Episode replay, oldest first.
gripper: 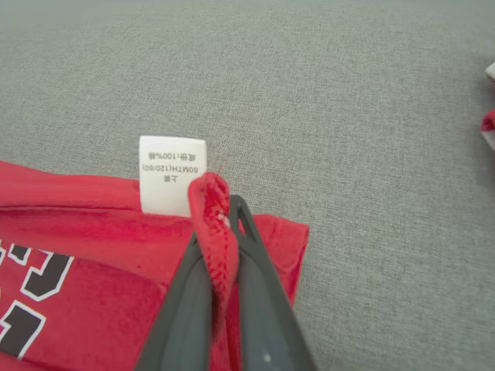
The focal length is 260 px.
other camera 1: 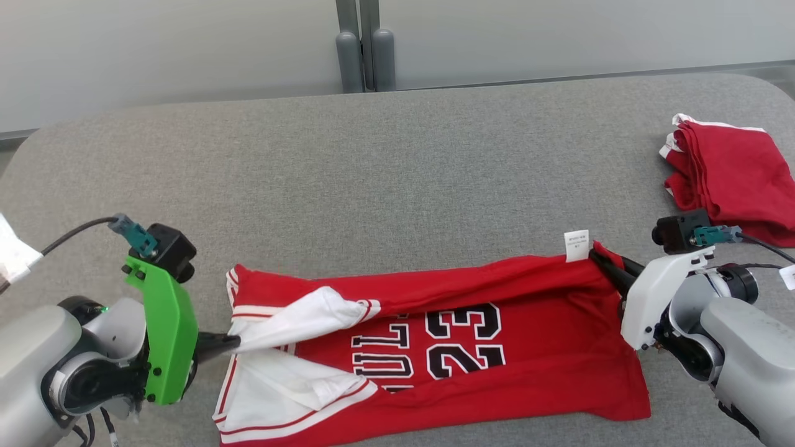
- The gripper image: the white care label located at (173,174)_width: 23 mm
